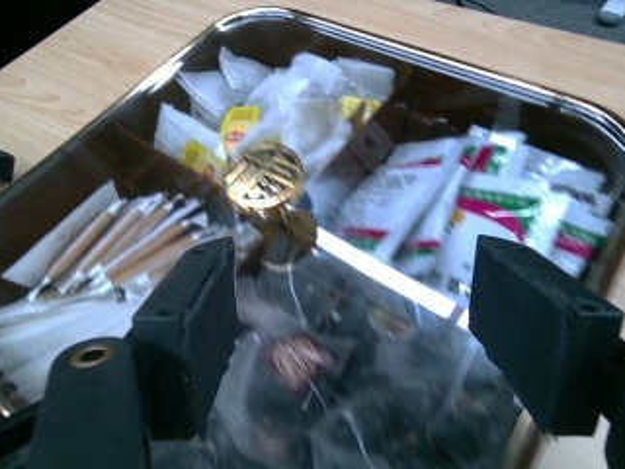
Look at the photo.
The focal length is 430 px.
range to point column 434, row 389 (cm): 15
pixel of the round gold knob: column 264, row 176
